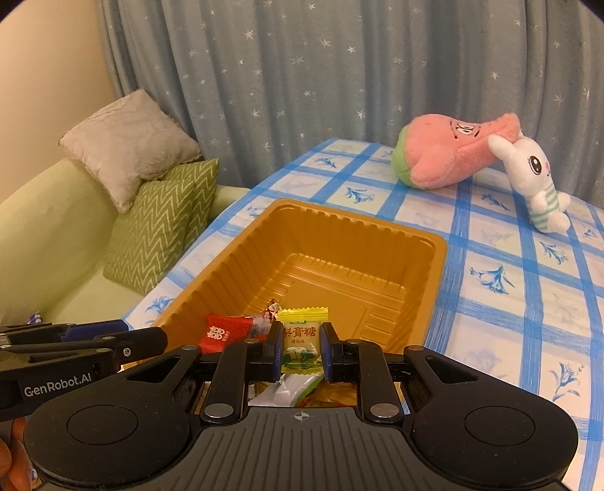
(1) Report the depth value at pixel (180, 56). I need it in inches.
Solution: Around 29.5 inches.
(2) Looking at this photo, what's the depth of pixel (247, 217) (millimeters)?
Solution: 451 millimeters, roughly.
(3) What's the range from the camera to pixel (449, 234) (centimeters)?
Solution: Looks like 37.2 centimeters.
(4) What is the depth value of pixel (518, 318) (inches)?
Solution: Somewhere near 10.0 inches.
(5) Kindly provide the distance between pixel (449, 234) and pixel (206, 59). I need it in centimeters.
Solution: It comes to 94.5 centimeters.
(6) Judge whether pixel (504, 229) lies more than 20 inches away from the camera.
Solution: No.
